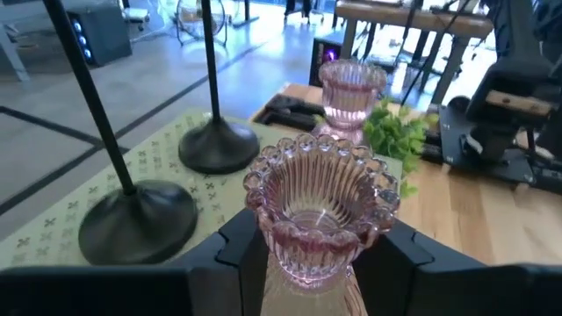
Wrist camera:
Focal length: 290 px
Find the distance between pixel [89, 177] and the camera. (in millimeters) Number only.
1642

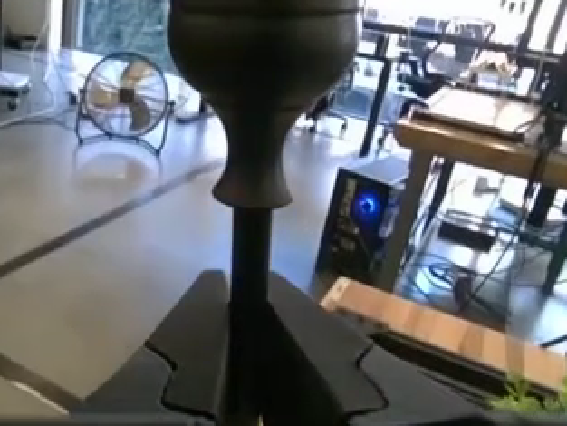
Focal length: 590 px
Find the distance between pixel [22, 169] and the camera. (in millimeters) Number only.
3177

